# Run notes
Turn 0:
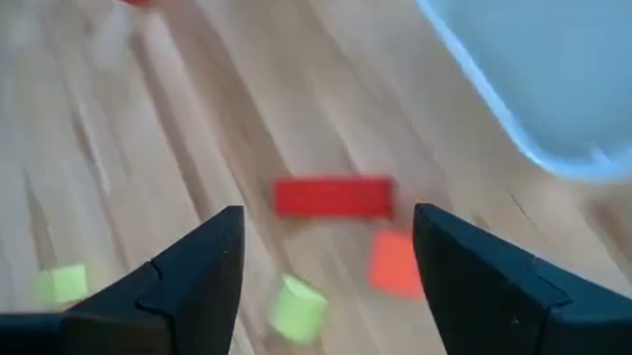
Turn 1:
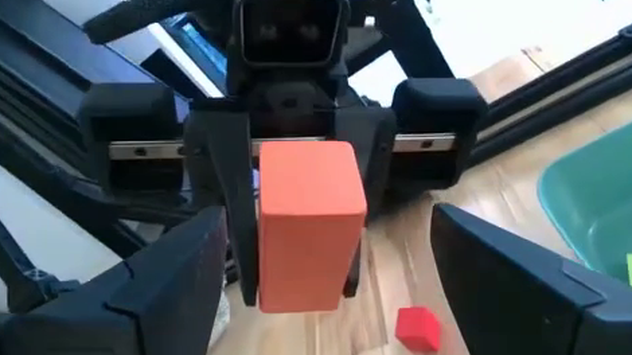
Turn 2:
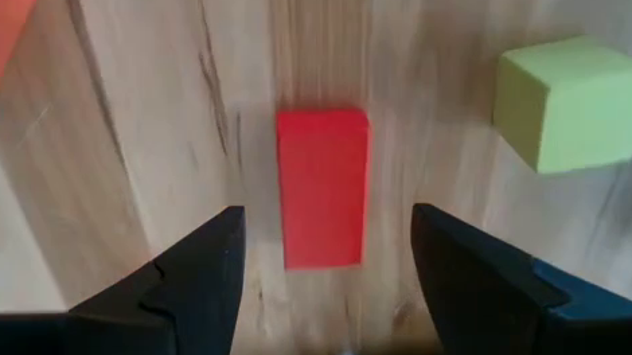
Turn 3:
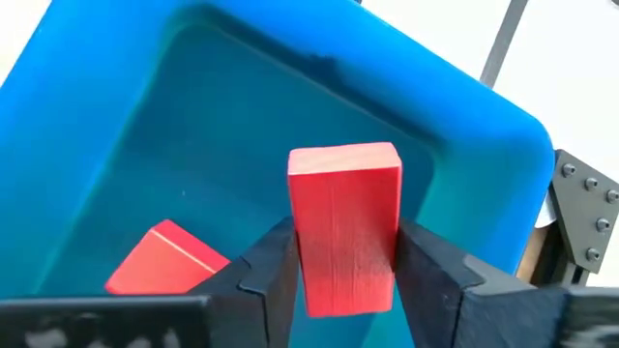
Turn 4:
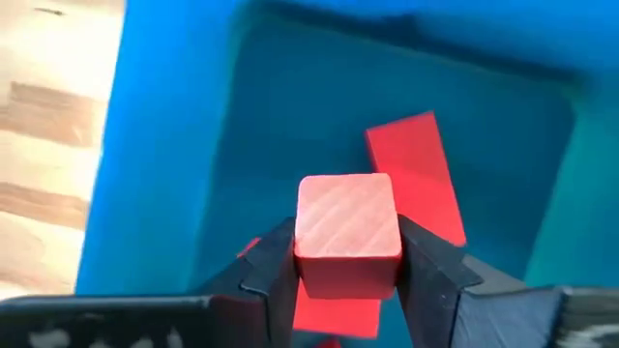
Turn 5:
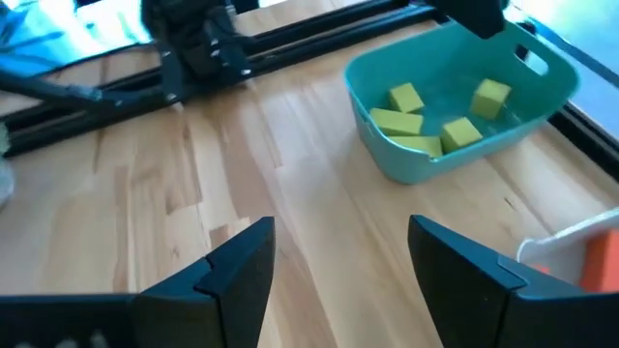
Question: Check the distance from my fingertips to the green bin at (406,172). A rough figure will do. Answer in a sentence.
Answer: Measured at the fingertips, my distance to the green bin at (406,172) is 22 cm.

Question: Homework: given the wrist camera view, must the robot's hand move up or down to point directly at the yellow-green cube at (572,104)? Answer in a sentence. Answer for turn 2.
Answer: The gripper, to aim squarely at the yellow-green cube at (572,104), must move in the image up.

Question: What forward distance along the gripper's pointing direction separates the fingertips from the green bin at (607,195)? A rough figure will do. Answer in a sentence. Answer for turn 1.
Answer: The approach depth from the fingertips to the green bin at (607,195) is about 24 cm.

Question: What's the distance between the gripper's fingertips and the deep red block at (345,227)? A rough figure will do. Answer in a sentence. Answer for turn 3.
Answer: The straight-line distance between the gripper tips and the deep red block at (345,227) is 2 cm.

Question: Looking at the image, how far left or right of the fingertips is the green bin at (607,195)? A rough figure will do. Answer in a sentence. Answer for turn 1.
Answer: Compared with the fingertips, the green bin at (607,195) sits off to the side by 27 cm to the right.

